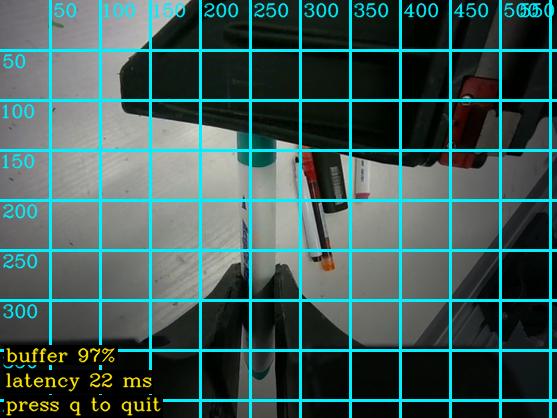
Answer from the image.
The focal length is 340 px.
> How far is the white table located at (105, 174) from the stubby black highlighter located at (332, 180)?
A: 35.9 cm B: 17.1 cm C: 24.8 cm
B: 17.1 cm
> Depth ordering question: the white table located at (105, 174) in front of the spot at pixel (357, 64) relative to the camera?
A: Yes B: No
B: No
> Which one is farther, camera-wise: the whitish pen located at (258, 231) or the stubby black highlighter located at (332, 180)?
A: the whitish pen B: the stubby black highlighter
B: the stubby black highlighter
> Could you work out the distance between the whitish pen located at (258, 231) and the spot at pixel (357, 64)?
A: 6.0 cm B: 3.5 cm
A: 6.0 cm
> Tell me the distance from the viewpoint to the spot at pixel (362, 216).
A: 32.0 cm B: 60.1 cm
A: 32.0 cm
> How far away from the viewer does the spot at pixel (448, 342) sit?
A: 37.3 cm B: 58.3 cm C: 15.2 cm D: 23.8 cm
A: 37.3 cm
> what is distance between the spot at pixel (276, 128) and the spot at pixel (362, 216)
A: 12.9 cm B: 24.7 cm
B: 24.7 cm
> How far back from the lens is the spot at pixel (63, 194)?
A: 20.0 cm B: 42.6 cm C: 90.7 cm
A: 20.0 cm
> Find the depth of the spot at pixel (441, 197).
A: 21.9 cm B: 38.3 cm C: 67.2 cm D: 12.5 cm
B: 38.3 cm
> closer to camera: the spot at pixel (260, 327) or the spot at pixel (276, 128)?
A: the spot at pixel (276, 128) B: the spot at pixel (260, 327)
A: the spot at pixel (276, 128)
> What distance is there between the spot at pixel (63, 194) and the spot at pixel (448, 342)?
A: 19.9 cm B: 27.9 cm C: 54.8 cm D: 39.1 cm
D: 39.1 cm
